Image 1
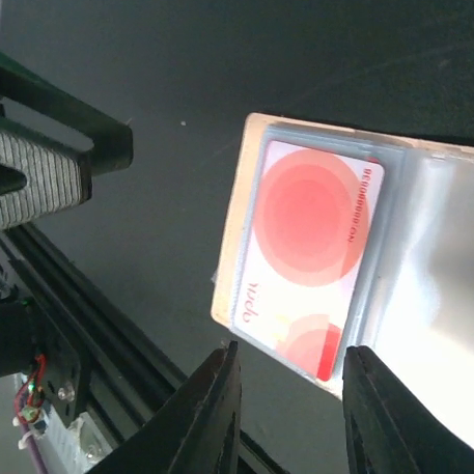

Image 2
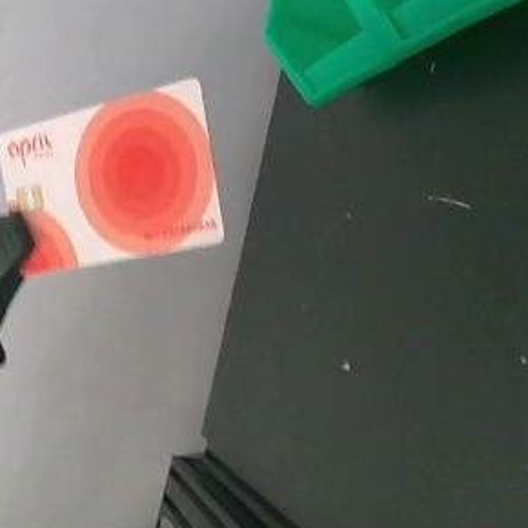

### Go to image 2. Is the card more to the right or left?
left

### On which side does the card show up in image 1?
right

